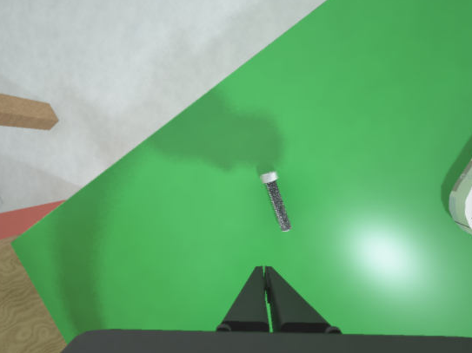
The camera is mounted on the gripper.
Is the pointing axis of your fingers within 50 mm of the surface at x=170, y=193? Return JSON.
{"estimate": false}
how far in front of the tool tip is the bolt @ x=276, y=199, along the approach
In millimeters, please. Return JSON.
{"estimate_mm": 92}
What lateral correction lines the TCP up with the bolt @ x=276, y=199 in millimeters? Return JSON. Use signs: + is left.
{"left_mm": -21}
